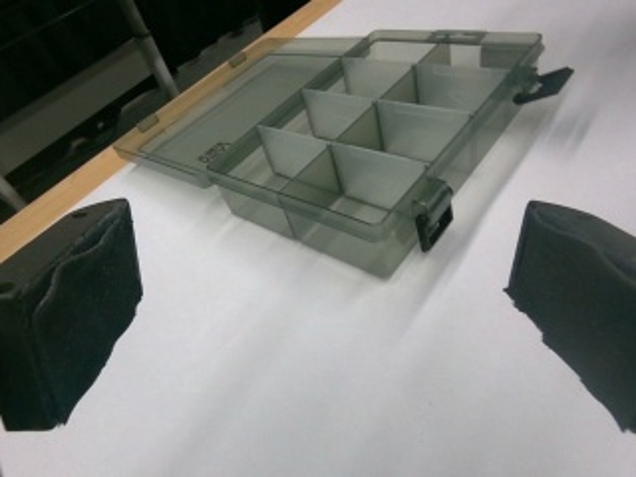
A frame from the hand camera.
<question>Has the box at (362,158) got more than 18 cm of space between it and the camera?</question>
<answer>yep</answer>
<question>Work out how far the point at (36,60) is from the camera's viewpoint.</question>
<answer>about 152.3 cm</answer>
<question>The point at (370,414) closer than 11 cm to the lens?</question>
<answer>nope</answer>
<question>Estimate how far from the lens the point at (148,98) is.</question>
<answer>about 215.8 cm</answer>
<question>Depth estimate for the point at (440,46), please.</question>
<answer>about 31.2 cm</answer>
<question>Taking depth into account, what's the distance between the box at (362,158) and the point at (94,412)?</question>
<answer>about 19.3 cm</answer>
